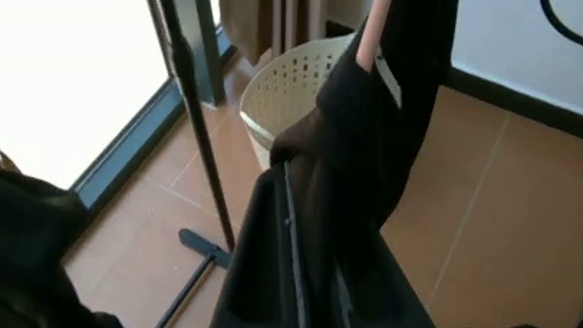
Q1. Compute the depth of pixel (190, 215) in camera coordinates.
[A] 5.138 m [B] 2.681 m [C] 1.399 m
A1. [C]

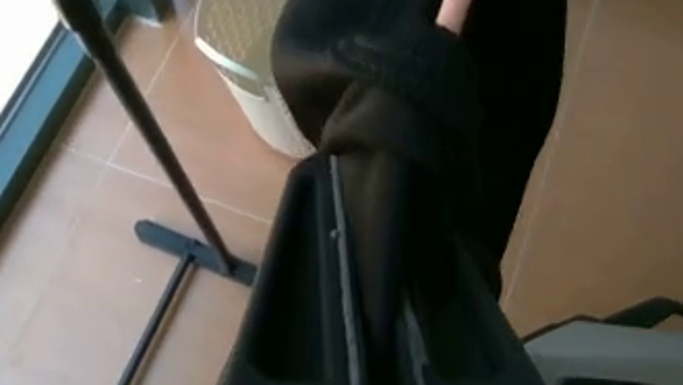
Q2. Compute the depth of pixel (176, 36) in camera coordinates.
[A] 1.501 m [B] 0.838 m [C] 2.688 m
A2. [A]

